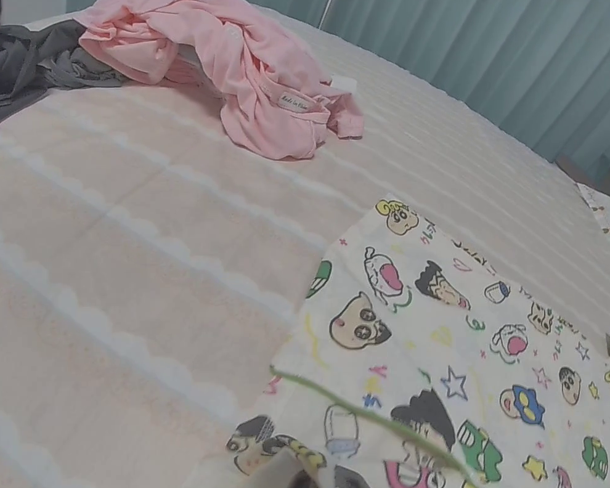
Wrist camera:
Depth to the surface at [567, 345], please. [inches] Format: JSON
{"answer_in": 11.2}

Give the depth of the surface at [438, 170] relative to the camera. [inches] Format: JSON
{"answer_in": 19.1}

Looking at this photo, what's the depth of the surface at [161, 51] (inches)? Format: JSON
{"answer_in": 14.1}

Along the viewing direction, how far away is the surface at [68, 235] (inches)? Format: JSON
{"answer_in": 7.9}

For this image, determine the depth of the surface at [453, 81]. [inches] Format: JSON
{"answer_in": 51.1}

